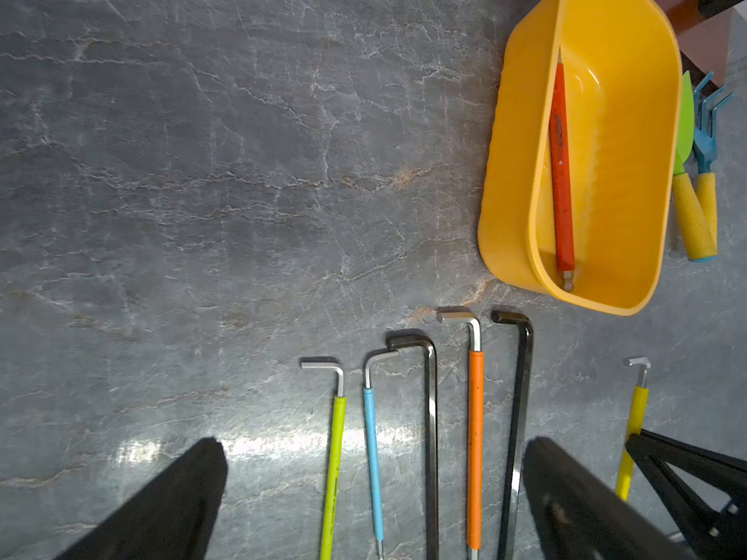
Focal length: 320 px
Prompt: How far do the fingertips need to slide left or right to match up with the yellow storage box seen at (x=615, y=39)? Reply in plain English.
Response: The off-center distance of the yellow storage box seen at (x=615, y=39) from the gripper centerline is 0.224 meters to the right.

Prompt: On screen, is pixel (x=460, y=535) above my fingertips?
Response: No.

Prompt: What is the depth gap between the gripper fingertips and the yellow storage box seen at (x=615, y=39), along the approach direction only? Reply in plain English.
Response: The forward offset of the yellow storage box seen at (x=615, y=39) from the gripper's fingertips along the gripper's axis is 0.283 meters.

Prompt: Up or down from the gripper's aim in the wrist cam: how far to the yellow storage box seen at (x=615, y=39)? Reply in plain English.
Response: Looking through the wrist camera, the vertical separation between the gripper's forward line and the yellow storage box seen at (x=615, y=39) is 0.139 meters up.

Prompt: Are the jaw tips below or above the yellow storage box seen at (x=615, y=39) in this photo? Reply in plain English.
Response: The jaw tips appear below the yellow storage box seen at (x=615, y=39) in the photo.

